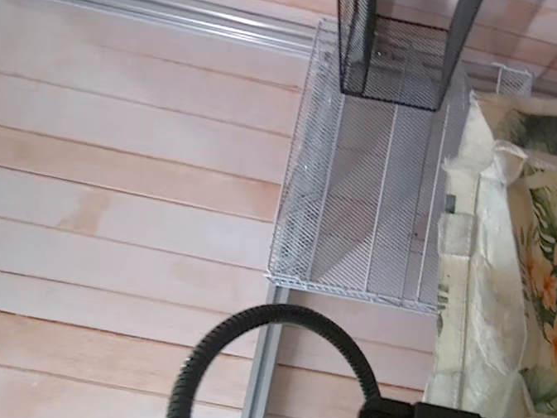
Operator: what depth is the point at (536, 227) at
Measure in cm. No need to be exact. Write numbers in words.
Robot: Thirty-six centimetres.
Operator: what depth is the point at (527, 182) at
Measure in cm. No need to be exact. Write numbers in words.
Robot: Thirty-seven centimetres.
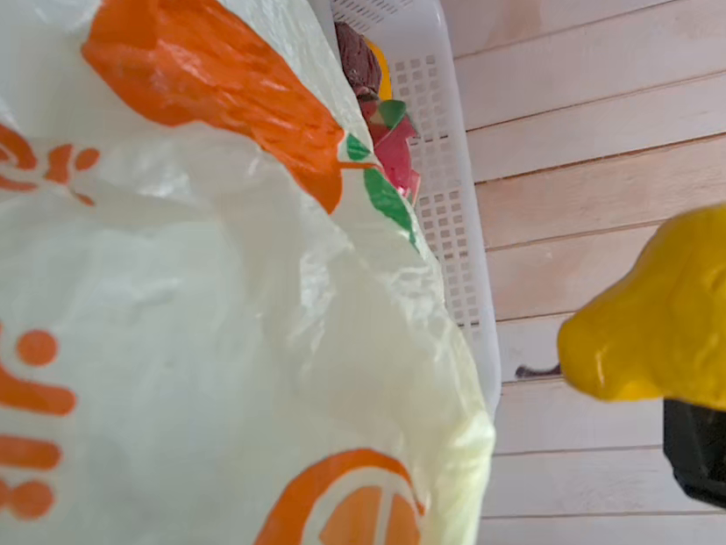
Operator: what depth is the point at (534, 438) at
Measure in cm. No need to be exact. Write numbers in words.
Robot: Sixty-three centimetres.
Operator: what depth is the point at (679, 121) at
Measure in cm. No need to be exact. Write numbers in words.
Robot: Fifty-two centimetres.
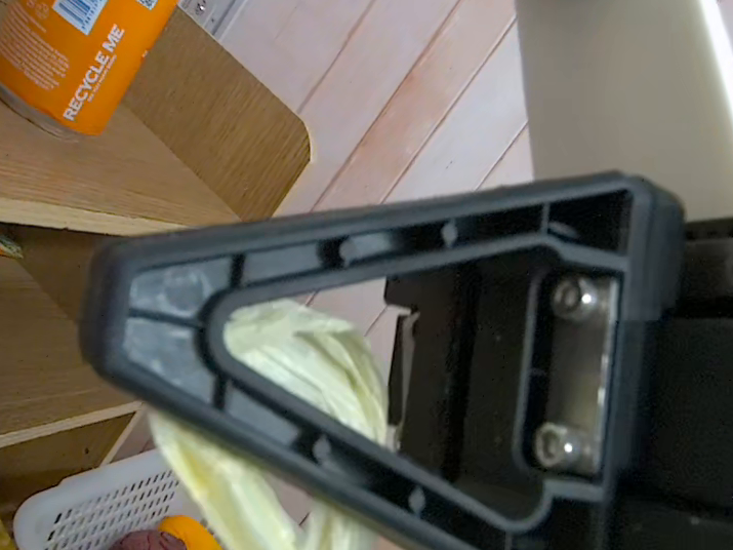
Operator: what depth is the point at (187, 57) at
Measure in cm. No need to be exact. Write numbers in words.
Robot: Fifty-two centimetres.
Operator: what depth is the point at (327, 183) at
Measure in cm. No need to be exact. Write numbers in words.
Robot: Seventy-three centimetres.
